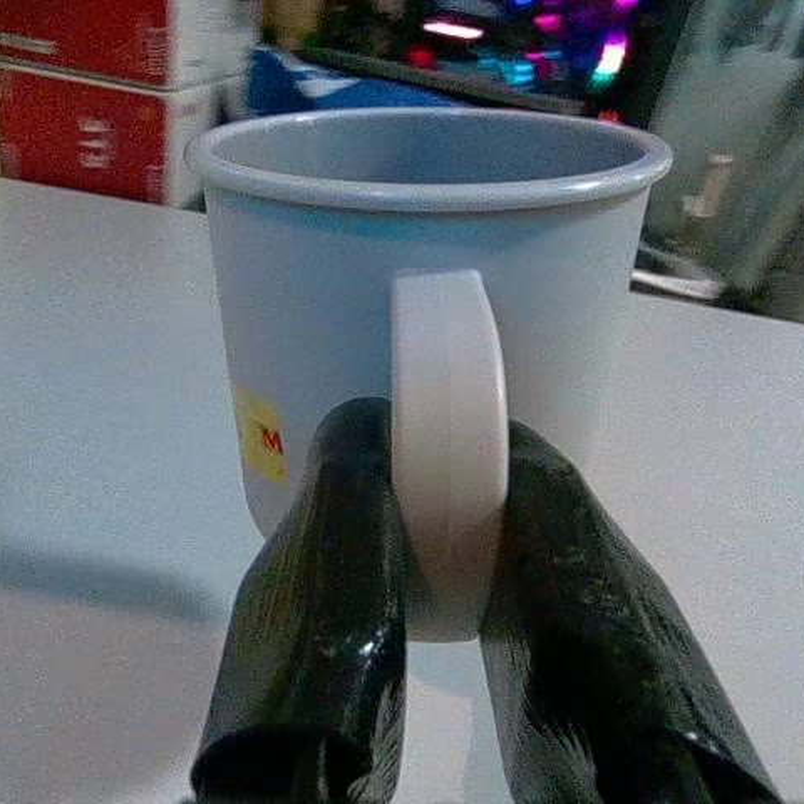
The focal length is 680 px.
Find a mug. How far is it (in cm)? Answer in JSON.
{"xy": [431, 260], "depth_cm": 9.3}
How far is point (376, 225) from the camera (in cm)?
9.1
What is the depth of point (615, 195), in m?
0.098
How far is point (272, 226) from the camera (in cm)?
10.0
